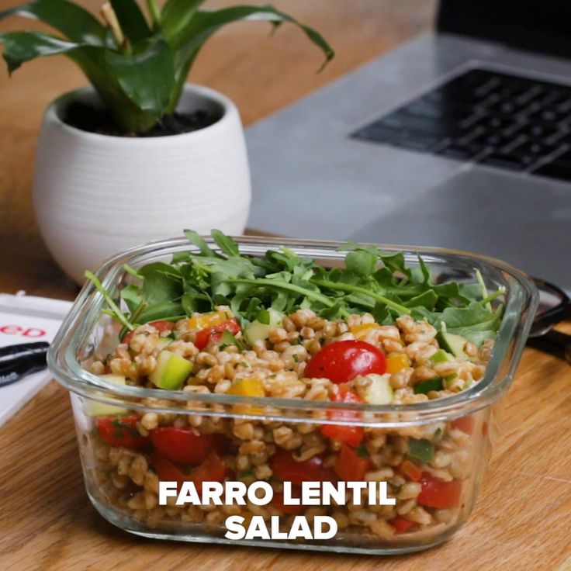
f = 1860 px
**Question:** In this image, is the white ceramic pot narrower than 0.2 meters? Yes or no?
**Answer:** Yes.

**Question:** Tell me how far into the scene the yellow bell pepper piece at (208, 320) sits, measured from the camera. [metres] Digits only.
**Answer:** 0.66

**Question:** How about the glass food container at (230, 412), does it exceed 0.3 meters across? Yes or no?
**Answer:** No.

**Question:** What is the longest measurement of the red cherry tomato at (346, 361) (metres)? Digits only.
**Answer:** 0.03

